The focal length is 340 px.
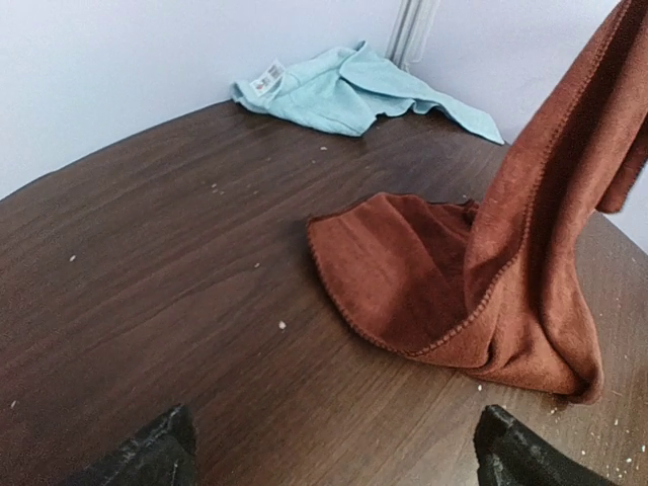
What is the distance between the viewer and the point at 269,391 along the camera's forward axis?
19.5 cm

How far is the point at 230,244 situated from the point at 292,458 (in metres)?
0.164

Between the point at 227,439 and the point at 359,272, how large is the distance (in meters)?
0.157

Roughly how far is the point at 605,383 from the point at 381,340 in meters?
0.242

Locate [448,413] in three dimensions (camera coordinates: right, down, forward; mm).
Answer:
(78, 109, 206)

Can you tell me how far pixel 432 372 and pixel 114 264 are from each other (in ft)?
0.817

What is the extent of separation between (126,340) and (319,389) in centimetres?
13.1

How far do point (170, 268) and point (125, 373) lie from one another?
8.6cm

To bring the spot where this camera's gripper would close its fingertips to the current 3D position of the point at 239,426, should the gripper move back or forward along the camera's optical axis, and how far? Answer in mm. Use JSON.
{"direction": "forward", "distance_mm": 83}

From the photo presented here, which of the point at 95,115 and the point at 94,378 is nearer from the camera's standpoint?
the point at 94,378

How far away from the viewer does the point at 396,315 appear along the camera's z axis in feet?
0.812

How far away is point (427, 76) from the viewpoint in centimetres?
61.7

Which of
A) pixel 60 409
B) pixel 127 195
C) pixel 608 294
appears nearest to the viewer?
pixel 60 409

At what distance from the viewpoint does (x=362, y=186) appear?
343 mm

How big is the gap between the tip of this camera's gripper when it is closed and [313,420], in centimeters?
10.8

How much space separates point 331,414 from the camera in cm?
19.3

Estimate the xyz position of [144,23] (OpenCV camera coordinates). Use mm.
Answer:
(-191, -232, 255)

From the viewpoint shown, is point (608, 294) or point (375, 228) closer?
point (375, 228)

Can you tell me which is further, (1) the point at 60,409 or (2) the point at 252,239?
(2) the point at 252,239

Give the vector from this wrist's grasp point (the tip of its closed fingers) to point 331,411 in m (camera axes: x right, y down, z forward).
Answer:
(-0.002, 0.044, 0.101)

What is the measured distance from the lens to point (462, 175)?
405 mm

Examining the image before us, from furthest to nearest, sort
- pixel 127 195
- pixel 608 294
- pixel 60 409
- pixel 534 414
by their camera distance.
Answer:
pixel 608 294
pixel 127 195
pixel 534 414
pixel 60 409

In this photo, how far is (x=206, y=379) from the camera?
0.190 meters

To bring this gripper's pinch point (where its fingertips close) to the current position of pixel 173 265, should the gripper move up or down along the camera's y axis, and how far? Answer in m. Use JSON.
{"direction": "up", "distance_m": 0.044}

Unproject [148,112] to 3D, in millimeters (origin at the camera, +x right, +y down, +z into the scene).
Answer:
(-213, -162, 332)

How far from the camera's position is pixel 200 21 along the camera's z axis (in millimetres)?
304

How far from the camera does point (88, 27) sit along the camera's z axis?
0.698ft
